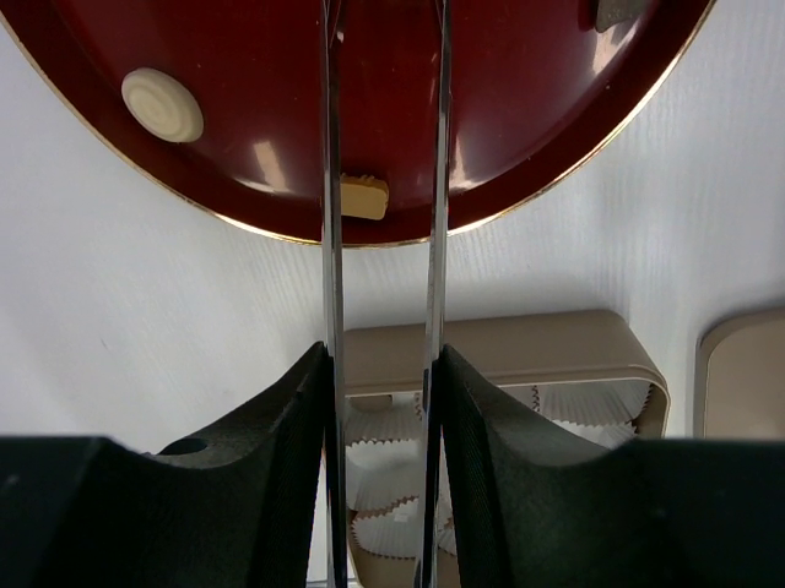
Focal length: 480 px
(1) For the cream round candy @ [160, 101] to switch to the other side of the gripper, must it move right or left in the camera's view?
Solution: right
(2) Quick one, camera's view: which side of the cream round candy @ [160, 101] is farther from the gripper, left or right?
Solution: left
